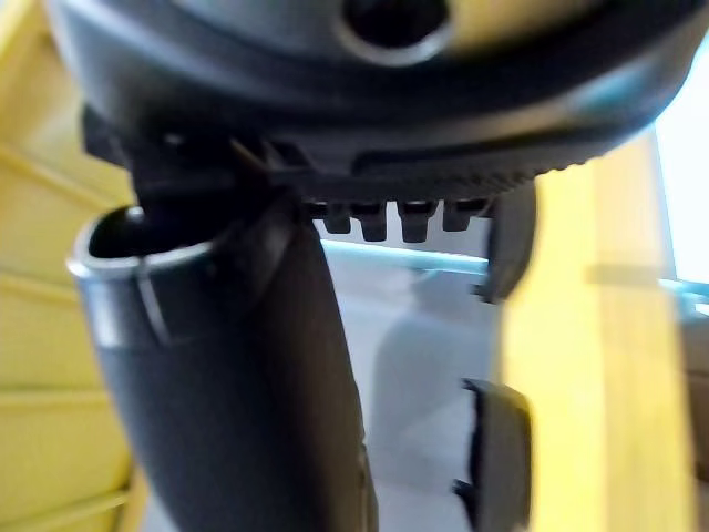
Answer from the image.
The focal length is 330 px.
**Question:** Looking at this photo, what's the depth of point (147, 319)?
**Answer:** Approx. 51 millimetres

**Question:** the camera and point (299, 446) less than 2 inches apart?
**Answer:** No

